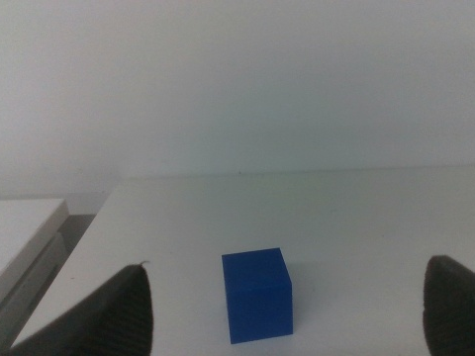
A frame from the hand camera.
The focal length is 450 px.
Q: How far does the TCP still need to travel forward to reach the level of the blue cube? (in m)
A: 0.175 meters
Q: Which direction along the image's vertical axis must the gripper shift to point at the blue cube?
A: down
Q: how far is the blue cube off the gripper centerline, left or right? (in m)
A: 0.015 meters to the left
